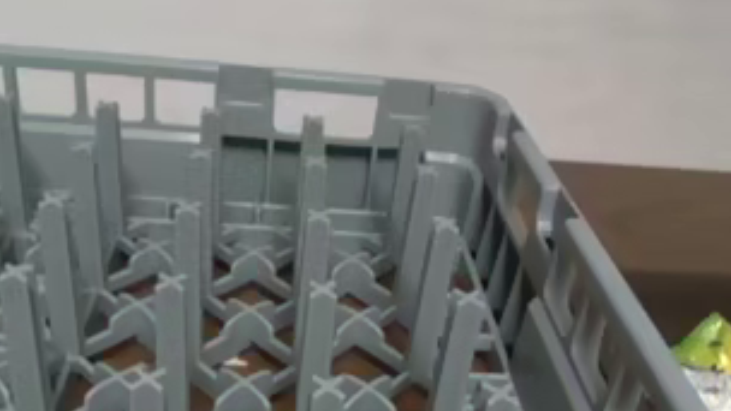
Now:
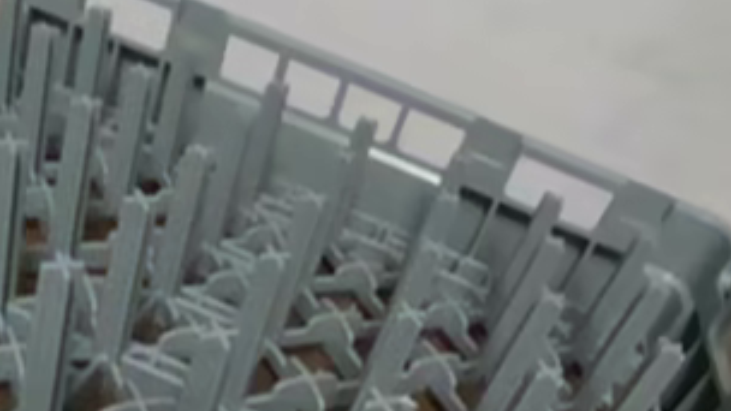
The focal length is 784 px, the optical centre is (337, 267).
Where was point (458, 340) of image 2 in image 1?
[271, 286]
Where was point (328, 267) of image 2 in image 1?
[122, 258]
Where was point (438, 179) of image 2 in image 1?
[198, 137]
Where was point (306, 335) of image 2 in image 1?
[113, 335]
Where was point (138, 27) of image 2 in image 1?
out of view
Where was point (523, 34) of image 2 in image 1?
out of view
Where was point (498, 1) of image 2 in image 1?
out of view
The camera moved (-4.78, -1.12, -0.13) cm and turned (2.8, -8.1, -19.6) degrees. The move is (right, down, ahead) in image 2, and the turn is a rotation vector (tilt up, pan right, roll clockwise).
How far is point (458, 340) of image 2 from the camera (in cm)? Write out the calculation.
Match in image 1: (271, 286)
Lens distortion: small
Without the rotation = (271, 286) rotated by (-2.8, 8.1, 19.6) degrees = (371, 319)
Disparity in x = 371 - 458 = -87 px
Pixels from centre = 371 - 337 = 34 px
Depth = (focal length * move right - pixels from centre * move ahead) / disparity = (784 * (-4.78) - 34 * (-0.13)) / (-87) = (-3747.52 - (-4.42)) / (-87) = -3743.1 / (-87) = 43.0 cm
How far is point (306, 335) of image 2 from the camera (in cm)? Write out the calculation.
Match in image 1: (113, 335)
Lens distortion: small
Without the rotation = (113, 335) rotated by (-2.8, 8.1, 19.6) degrees = (211, 312)
Disparity in x = 211 - 306 = -95 px
Pixels from centre = 211 - 337 = -126 px
Depth = (focal length * move right - pixels from centre * move ahead) / disparity = (784 * (-4.78) - (-126) * (-0.13)) / (-95) = (-3747.52 - 16.38) / (-95) = -3763.9 / (-95) = 39.6 cm
